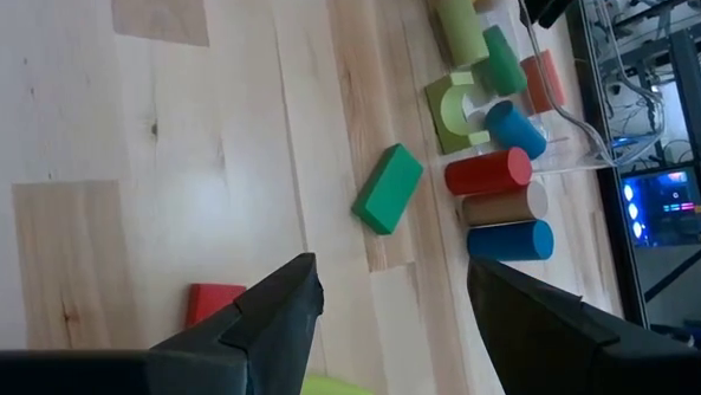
Kindly provide the distance between the spot at column 640, row 76 and the green bar @ column 388, row 187. Use cm. Reply in plain English.

distance from the spot at column 640, row 76 to the green bar @ column 388, row 187 is roughly 331.7 cm

Estimate the extra distance from the camera to the spot at column 622, row 252 compared with the green bar @ column 388, row 187. Use cm. Reply in plain English.

The spot at column 622, row 252 is farther from the camera than the green bar @ column 388, row 187 by 22.4 cm.

Tell me if the spot at column 263, row 383 is farther away than the spot at column 23, row 149.

No.

I want to know how far the spot at column 375, row 211 is from the spot at column 622, row 252. Use cm. Reply in plain English.

distance from the spot at column 375, row 211 to the spot at column 622, row 252 is roughly 41.8 cm

So how far away from us is the spot at column 640, row 76 in this picture in cm? Reply in plain English.

The camera sees the spot at column 640, row 76 at a depth of 269.7 cm.

